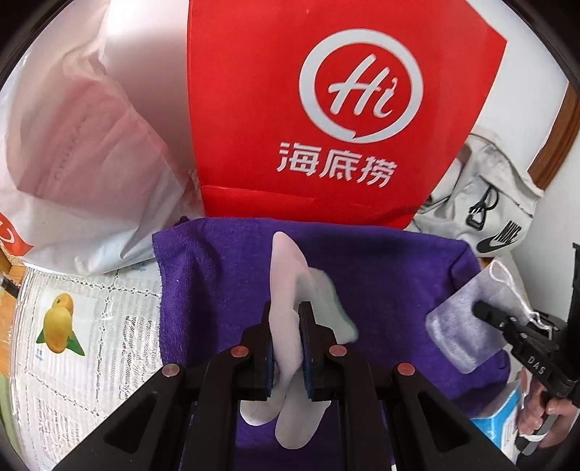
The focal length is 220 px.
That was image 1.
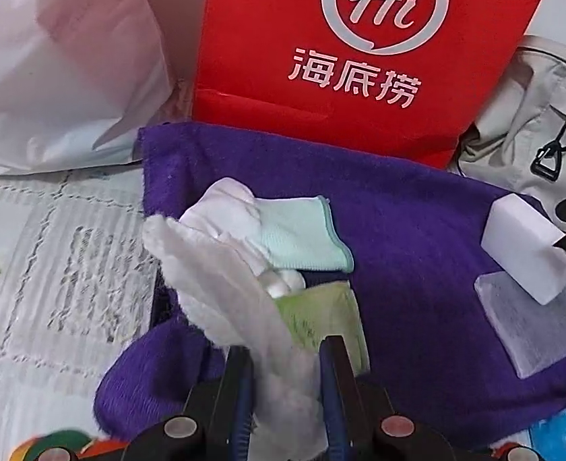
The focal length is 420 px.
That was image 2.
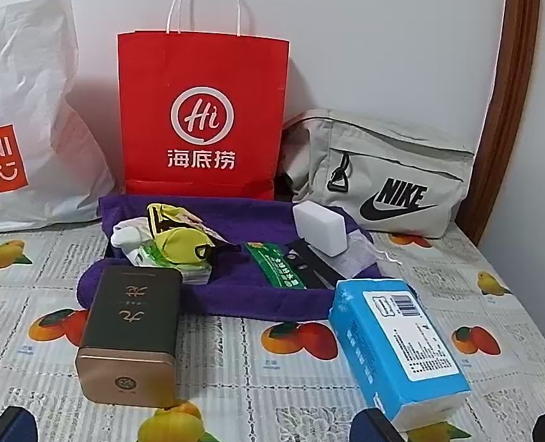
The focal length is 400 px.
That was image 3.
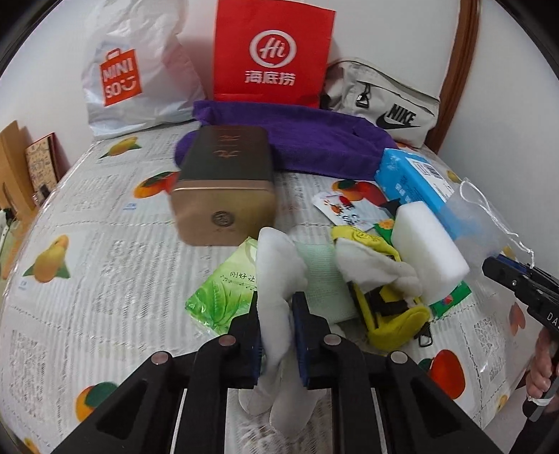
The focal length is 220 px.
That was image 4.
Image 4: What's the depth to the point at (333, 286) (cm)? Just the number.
13.8
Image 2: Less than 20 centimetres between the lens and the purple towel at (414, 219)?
no
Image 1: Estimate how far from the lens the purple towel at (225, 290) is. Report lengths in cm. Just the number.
17.6
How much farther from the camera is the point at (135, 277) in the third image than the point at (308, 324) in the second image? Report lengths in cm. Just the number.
14.4
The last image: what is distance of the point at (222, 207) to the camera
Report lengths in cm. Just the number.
15.7
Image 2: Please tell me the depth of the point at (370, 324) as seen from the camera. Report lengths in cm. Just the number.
25.9
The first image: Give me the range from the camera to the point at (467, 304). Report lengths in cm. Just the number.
16.9
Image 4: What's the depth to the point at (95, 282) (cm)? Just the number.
13.7
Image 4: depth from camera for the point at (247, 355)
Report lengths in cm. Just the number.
7.0
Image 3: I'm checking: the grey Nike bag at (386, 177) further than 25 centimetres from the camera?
yes
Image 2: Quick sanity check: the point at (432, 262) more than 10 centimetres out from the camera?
yes
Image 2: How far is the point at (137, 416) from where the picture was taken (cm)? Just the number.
16.1
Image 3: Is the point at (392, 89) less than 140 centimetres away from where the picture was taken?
yes
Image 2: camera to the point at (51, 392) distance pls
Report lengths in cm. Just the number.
18.5
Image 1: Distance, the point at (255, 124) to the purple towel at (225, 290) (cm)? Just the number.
12.9
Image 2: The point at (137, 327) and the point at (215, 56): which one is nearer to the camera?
point at (137, 327)
